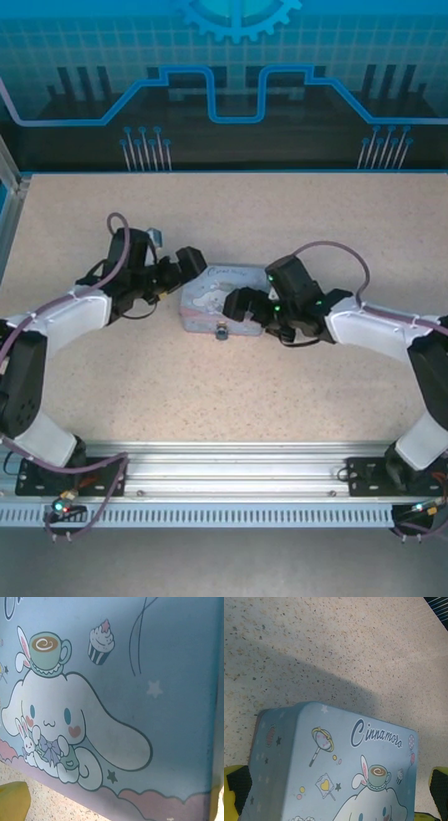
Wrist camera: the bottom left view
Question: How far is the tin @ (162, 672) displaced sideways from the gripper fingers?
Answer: Right by 1.1 centimeters

